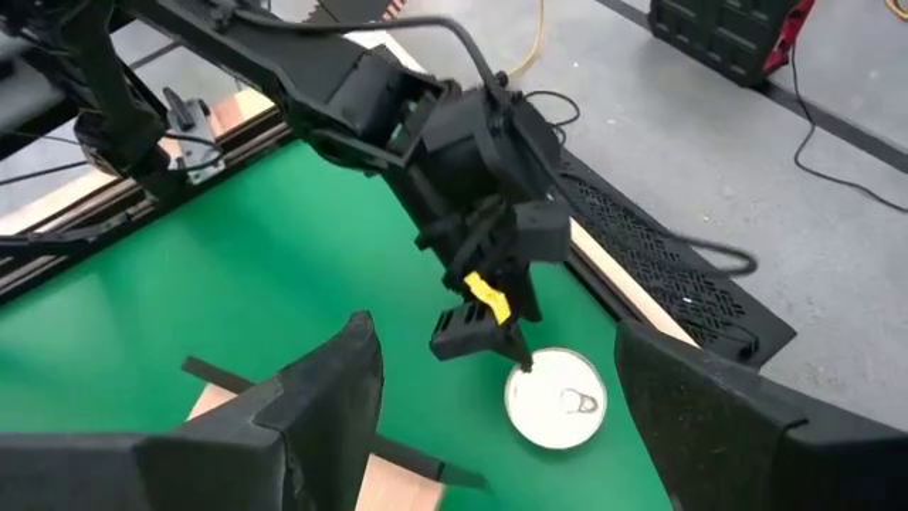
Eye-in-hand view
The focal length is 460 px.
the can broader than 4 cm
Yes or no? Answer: yes
